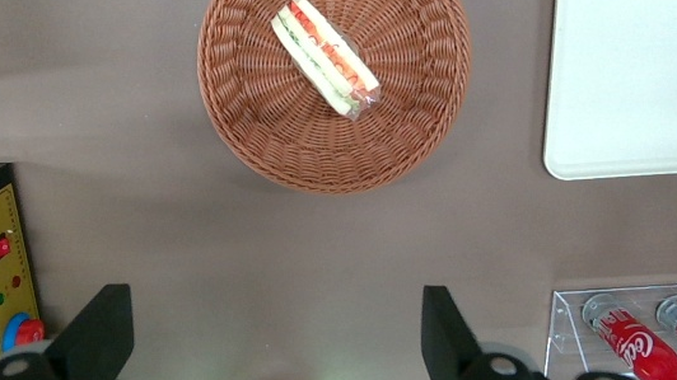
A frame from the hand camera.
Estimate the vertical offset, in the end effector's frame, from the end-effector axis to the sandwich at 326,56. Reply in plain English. The up/down move of the end effector in its own frame that lines it up with the sandwich at 326,56 is 7.4 centimetres up.
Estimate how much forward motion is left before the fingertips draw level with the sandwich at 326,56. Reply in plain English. To be level with the sandwich at 326,56, the gripper must still advance 33.9 centimetres.
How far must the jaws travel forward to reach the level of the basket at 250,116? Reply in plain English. The gripper's remaining advance to be level with the basket at 250,116 is 42.2 centimetres.
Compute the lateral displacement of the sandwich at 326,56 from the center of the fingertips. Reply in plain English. The sideways correction needed to align the end effector with the sandwich at 326,56 is 2.2 centimetres to the right.
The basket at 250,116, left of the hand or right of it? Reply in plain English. The lateral correction needed for the basket at 250,116 is to the left.
